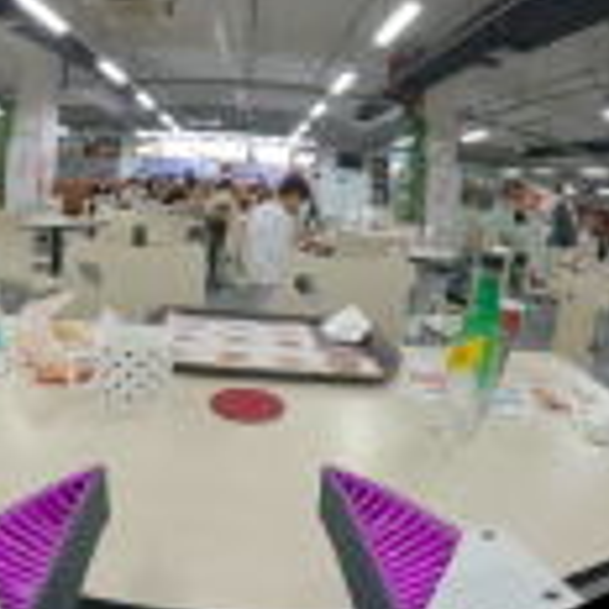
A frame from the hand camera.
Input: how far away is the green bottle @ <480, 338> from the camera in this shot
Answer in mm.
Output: 476 mm.
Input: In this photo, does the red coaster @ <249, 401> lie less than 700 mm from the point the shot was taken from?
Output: Yes.
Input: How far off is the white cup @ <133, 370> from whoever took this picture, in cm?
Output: 45.6 cm.
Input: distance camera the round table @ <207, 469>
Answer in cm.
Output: 39.2 cm.
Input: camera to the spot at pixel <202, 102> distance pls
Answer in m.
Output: 7.383 m.
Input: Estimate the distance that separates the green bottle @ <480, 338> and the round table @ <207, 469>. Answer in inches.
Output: 12.3 in.
